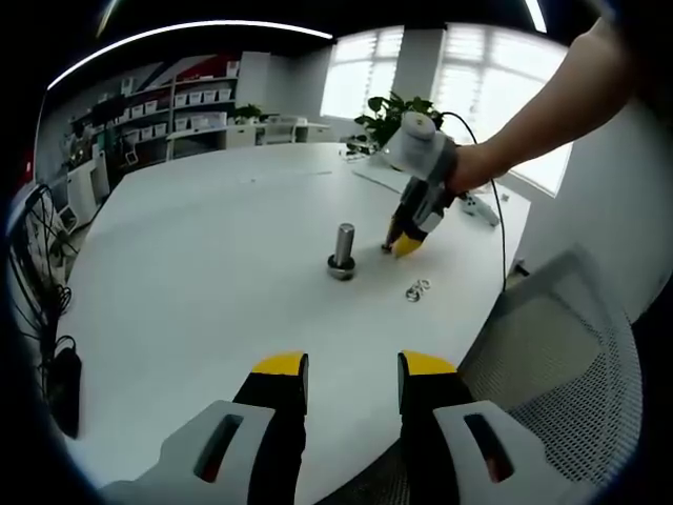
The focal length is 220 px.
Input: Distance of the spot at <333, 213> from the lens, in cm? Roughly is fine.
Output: 44 cm.
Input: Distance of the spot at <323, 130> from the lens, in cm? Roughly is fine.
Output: 257 cm.
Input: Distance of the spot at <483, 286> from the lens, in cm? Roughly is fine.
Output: 32 cm.
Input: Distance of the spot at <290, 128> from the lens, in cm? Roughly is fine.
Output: 266 cm.
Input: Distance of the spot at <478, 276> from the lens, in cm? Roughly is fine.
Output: 34 cm.
